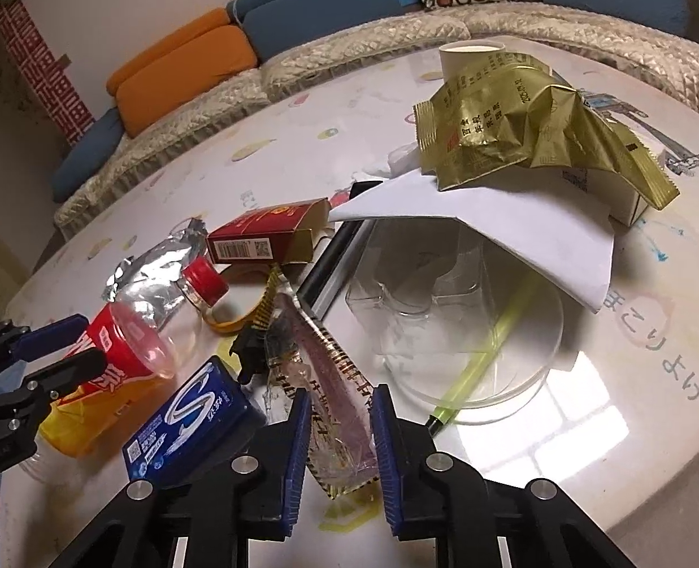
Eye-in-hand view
The surface at [303, 25] lies at roughly 1326 mm from the camera.
Seen from the camera, the surface at [99, 242] lies at a depth of 465 mm.
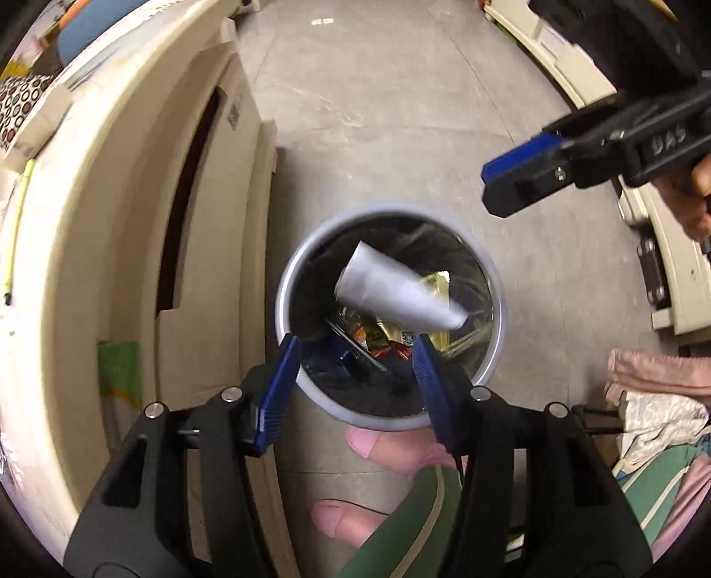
The surface at [161, 170] lies at roughly 205 mm from the camera.
Seen from the camera, the surface at [344, 165] lies at a depth of 604 mm.
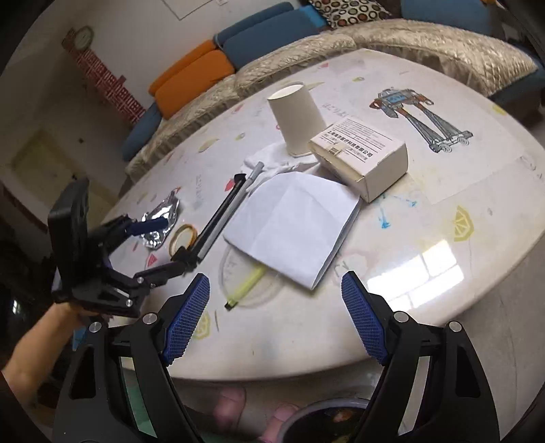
The surface at [310, 322] lies at roughly 162 mm from the camera.
Seen from the camera, the surface at [292, 115] lies at a depth of 235 mm.
